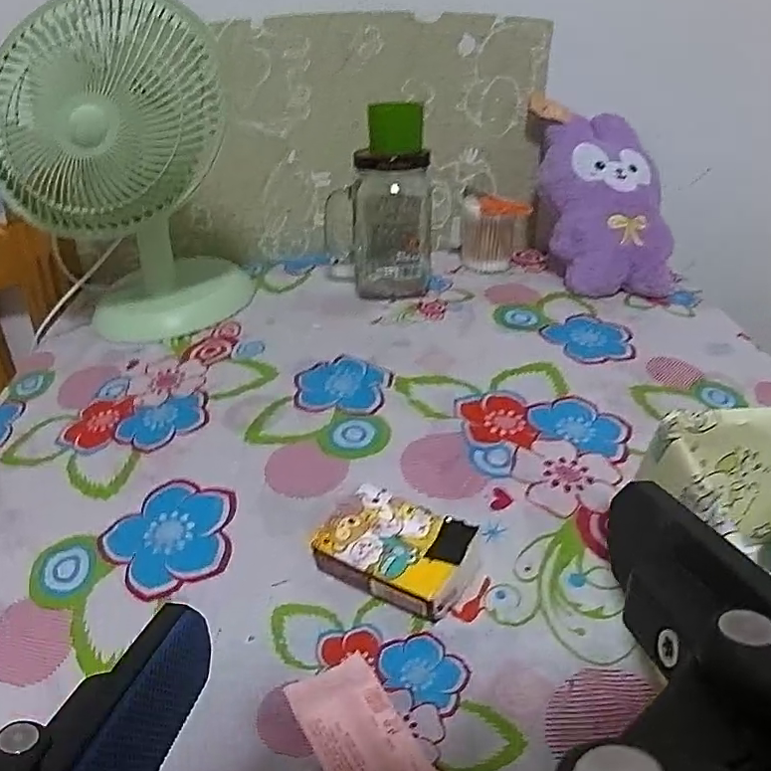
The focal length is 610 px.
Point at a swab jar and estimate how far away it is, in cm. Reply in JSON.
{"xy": [483, 235], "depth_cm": 62.6}
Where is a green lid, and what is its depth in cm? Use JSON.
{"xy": [395, 128], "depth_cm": 49.9}
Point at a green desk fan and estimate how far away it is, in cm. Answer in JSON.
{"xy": [99, 139], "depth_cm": 36.1}
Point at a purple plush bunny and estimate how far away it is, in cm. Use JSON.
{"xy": [607, 203], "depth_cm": 58.0}
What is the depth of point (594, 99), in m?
0.625
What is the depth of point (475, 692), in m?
0.255
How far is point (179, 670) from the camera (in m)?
0.095
